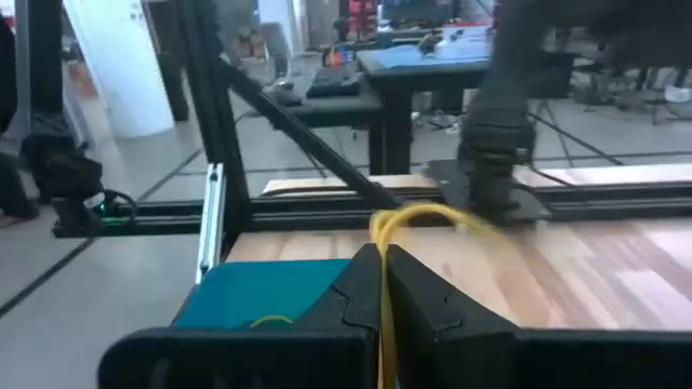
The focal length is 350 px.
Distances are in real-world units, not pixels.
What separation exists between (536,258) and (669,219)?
22.4cm

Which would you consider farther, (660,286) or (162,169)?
(162,169)

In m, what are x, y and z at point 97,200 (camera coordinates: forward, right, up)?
(0.518, -0.372, -0.006)

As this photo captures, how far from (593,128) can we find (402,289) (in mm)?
4007

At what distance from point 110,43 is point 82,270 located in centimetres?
227.9

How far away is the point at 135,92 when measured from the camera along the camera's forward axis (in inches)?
131.20

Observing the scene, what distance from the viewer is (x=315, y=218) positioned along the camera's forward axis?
0.497m

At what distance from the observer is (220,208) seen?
0.440 metres

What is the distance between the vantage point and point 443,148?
3081mm

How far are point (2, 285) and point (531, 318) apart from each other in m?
2.373

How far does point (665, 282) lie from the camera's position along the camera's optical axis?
1.209 ft

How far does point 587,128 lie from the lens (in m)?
3.303

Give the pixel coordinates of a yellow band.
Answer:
(420, 208)

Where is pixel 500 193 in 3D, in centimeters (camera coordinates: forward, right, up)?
(47.5, 20.5, 0.3)

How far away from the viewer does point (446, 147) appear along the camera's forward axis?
122.35 inches

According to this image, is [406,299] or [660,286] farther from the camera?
[660,286]

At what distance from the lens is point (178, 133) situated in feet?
12.459

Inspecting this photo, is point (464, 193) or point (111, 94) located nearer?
point (464, 193)
